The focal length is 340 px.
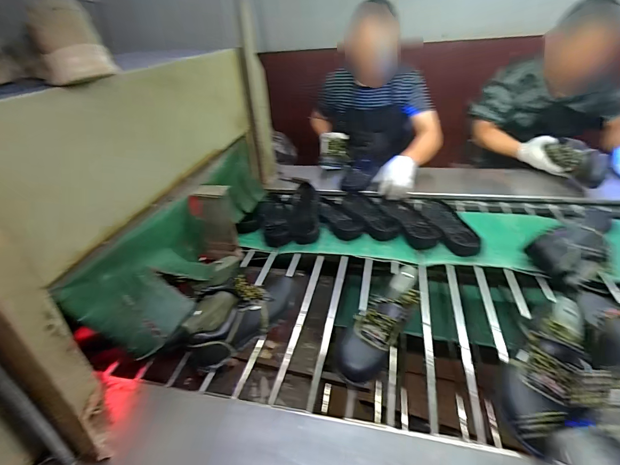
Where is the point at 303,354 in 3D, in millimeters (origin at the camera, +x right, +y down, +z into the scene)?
(-19, 321, 907)

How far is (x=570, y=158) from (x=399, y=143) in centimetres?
61.8

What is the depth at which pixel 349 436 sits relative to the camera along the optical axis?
1.724 feet

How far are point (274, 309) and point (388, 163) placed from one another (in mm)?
681

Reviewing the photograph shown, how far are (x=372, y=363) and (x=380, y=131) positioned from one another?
1.073m

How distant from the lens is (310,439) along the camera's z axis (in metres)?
0.531

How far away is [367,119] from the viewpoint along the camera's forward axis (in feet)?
4.692

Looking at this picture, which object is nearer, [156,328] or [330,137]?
[156,328]

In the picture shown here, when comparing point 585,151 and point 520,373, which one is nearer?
point 520,373

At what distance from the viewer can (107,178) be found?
0.638 m

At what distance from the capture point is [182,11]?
3.085ft

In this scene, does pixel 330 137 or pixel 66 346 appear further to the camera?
pixel 330 137

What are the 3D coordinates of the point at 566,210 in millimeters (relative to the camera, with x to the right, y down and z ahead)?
(796, -71, 1052)

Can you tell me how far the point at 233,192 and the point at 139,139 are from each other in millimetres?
397

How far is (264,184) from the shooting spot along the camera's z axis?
1.292 meters

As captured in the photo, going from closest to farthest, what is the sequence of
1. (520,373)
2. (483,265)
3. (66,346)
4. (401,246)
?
(66,346) < (520,373) < (483,265) < (401,246)

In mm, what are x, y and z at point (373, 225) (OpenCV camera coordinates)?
(193, -24, 1027)

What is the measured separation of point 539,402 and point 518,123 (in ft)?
3.924

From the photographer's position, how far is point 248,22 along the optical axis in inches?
41.25

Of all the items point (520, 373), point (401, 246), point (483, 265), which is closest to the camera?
point (520, 373)

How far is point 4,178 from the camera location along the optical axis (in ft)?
1.466

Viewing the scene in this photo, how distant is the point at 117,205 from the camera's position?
0.645 meters

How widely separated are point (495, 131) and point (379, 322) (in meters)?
1.063
